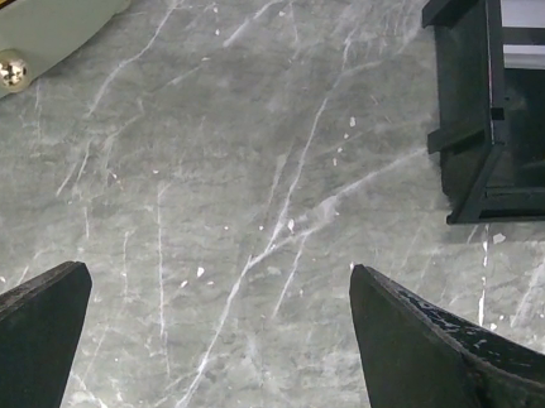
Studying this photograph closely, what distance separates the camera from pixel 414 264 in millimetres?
340

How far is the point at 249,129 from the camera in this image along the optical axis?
1.099 ft

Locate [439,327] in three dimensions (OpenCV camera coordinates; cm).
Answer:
(3.5, 2.6, 10.5)

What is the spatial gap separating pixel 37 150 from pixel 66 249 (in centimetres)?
6.8

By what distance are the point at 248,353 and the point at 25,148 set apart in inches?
7.78

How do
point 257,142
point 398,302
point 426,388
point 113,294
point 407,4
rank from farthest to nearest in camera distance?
1. point 407,4
2. point 257,142
3. point 113,294
4. point 398,302
5. point 426,388

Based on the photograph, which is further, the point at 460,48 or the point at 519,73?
the point at 519,73

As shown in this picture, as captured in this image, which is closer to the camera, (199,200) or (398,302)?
(398,302)

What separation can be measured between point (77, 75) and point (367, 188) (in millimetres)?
209

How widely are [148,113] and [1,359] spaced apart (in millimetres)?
247

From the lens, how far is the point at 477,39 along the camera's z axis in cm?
29.0

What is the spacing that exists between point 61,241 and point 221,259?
0.10 meters

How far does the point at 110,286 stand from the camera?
1.024 ft

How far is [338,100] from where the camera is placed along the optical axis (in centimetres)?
34.5

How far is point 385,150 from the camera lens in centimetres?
34.6

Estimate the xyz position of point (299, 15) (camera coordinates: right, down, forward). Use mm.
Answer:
(18, -131, 348)

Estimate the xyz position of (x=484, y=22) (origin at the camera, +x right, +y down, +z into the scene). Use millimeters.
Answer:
(115, -99, 278)

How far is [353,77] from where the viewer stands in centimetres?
34.8

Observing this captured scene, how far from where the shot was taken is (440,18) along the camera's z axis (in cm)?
34.0

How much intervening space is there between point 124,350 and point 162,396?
0.04 metres

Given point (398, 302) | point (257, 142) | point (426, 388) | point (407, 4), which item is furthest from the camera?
point (407, 4)

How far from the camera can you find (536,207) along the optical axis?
0.32 m
